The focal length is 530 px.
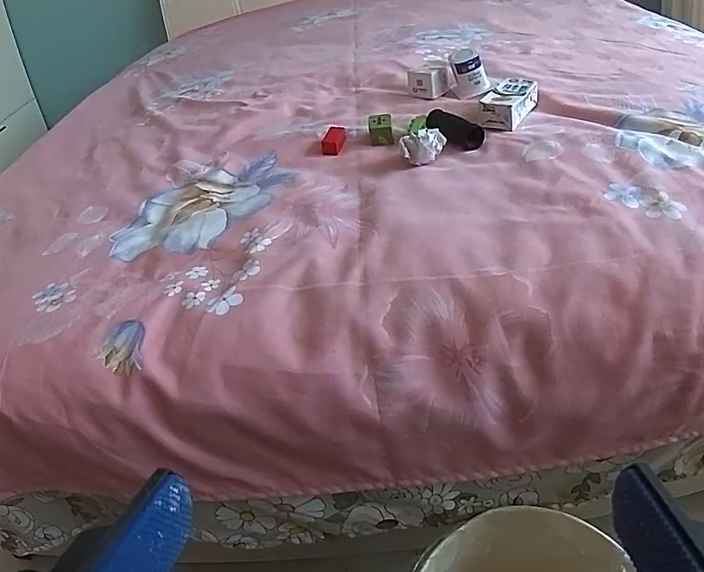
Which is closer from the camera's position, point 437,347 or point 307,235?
point 437,347

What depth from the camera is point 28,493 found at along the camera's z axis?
484 millimetres

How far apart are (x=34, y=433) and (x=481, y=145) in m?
0.58

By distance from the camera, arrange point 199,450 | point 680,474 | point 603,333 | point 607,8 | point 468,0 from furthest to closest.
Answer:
point 468,0 → point 607,8 → point 680,474 → point 199,450 → point 603,333

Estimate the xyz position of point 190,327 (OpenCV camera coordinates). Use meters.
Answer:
(-0.137, 0.034, 0.433)

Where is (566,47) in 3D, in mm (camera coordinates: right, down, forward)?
(423, -499, 942)

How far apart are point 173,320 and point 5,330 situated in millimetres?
228

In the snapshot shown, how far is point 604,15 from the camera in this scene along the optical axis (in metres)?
1.17

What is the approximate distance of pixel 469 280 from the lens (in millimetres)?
415

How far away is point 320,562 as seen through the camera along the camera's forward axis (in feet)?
2.55

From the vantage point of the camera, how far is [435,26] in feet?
4.09

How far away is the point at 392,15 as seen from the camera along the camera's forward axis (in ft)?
4.83

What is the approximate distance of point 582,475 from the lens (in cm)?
46.8

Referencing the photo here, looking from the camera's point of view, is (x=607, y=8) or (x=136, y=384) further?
(x=607, y=8)

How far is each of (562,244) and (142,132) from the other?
851 mm

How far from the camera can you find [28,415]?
419mm

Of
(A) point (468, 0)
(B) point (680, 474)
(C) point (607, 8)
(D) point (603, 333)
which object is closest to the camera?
(D) point (603, 333)

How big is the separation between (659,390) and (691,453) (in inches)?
6.33

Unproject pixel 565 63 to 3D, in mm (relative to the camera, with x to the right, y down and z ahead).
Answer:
(373, -410, 841)

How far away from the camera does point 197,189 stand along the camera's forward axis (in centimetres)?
65.9

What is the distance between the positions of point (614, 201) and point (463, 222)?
0.489 ft

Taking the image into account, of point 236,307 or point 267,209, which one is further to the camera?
point 267,209

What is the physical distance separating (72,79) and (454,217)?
2685mm
